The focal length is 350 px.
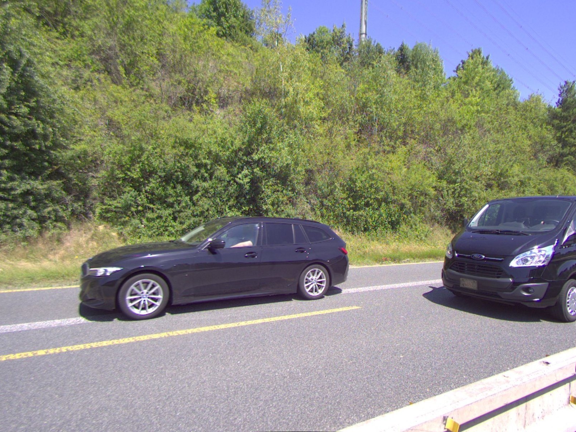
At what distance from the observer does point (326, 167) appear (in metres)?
16.5

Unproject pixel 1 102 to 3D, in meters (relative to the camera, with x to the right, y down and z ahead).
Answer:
(-7.21, -2.75, 9.21)

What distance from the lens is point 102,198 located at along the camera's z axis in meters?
11.2

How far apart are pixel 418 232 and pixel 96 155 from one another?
14.0 m

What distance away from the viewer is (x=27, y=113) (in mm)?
9515

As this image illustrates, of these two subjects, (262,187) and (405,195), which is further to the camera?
(405,195)

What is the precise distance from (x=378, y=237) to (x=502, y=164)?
38.7 feet

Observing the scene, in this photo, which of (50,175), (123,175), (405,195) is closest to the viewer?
(50,175)

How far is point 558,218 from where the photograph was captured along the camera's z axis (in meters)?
7.29

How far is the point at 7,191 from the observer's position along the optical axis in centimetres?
973

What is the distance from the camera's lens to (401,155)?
67.4ft

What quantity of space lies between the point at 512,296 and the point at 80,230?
11.3 metres

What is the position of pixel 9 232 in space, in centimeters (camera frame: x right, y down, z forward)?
(-724, 41, 951)

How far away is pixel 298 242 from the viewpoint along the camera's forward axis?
650cm

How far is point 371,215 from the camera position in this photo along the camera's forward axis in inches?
628

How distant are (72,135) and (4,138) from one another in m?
3.02

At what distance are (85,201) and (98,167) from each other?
1.17 meters

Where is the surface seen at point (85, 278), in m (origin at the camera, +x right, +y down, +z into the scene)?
(-4.36, 1.30, 7.81)

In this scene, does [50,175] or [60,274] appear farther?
[50,175]

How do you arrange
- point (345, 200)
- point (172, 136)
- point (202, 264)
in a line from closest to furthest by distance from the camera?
1. point (202, 264)
2. point (172, 136)
3. point (345, 200)

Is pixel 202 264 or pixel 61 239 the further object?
pixel 61 239

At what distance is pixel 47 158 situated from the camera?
34.1 feet

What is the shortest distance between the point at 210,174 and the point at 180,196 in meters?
1.28
